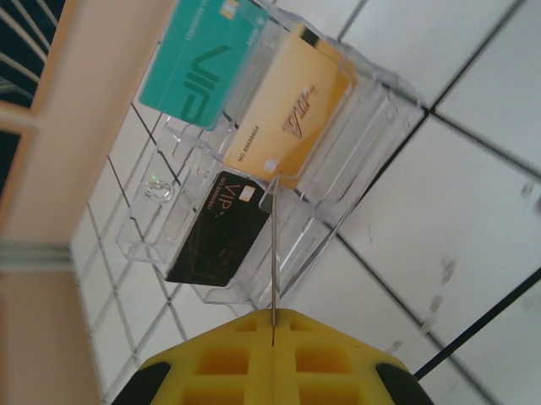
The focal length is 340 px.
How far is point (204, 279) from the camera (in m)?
0.254
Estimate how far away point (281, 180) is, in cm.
23.0
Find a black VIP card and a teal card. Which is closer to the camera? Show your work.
Black VIP card: pixel (228, 225), depth ≈ 23.5 cm
Teal card: pixel (211, 35), depth ≈ 20.4 cm
Compare the depths: 20.4 < 23.5
Answer: teal card
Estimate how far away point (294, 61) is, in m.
0.194
